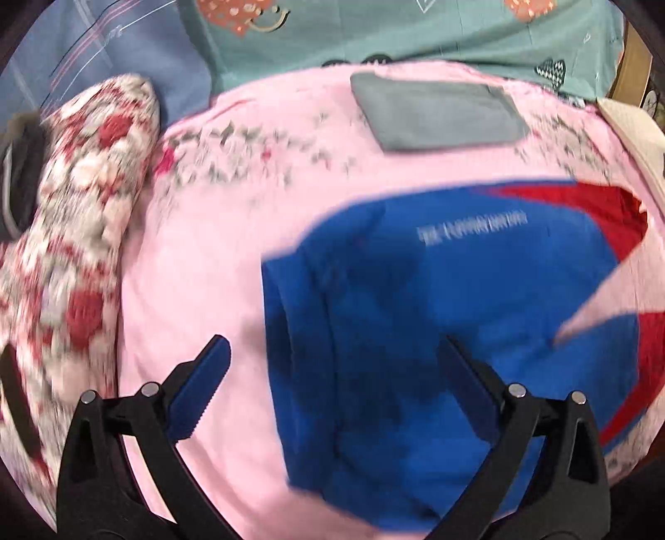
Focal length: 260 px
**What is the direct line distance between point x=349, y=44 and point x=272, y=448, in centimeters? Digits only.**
61

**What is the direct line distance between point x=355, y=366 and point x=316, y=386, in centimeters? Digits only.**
3

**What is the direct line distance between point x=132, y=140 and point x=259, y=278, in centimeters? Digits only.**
32

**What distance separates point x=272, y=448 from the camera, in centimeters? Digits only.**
17

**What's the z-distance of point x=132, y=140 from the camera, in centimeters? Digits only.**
27

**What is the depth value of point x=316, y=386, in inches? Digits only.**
7

